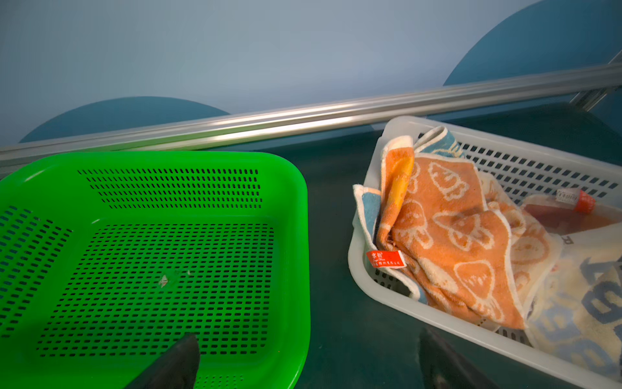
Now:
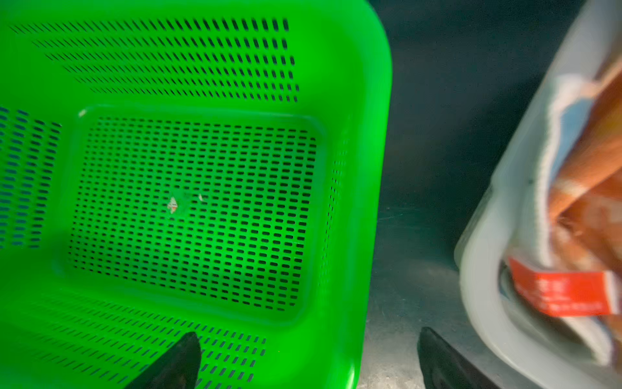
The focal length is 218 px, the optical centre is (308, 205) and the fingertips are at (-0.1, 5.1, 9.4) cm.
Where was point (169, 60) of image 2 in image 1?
[178, 187]
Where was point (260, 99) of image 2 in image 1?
[237, 207]
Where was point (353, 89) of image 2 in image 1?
[290, 195]
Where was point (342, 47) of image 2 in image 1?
[283, 178]
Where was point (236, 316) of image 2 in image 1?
[214, 365]
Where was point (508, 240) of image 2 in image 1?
[363, 246]
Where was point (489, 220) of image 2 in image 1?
[354, 238]
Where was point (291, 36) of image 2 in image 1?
[259, 176]
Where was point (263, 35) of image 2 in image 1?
[243, 175]
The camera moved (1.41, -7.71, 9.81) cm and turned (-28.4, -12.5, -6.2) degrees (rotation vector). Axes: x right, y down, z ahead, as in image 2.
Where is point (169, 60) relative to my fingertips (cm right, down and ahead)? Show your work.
Match in image 1: (178, 187)
Lens distortion: small
Without the rotation = (178, 187) rotated by (28.4, 12.5, 6.2) degrees = (228, 58)
Shift in x = 228 - 169 = 59 px
Pixels from centre = 228 - 308 = -80 px
Depth = (focal length × move right - pixels from centre × move ahead) / shift = (218 × 1.41 - (-80) × 9.81) / 59 = (307.38 - (-784.8)) / 59 = 1092.18 / 59 = 18.5 cm
Right of the camera ≈ -11.8 cm
Down from the camera ≈ -11.6 cm
From the fingertips = (right, down, depth) - fingertips = (-11.8, -11.6, 18.5) - (-0.1, 5.1, 9.4) = (-11.7, -16.7, 9.1) cm
If I closed now, would that point be between the fingertips? no
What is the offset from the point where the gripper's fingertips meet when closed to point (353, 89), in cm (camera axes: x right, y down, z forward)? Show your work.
Match in image 1: (290, 195)
Lens distortion: small, but non-square pixels can throw off triangulation
Depth by eye ≈ 13.3 cm
Right of the camera ≈ 2.8 cm
Down from the camera ≈ -6.6 cm
From the fingertips = (right, down, depth) - fingertips = (2.8, -6.6, 13.3) - (-0.1, 5.1, 9.4) = (2.9, -11.7, 3.9) cm
If I closed now, would that point be between the fingertips? no
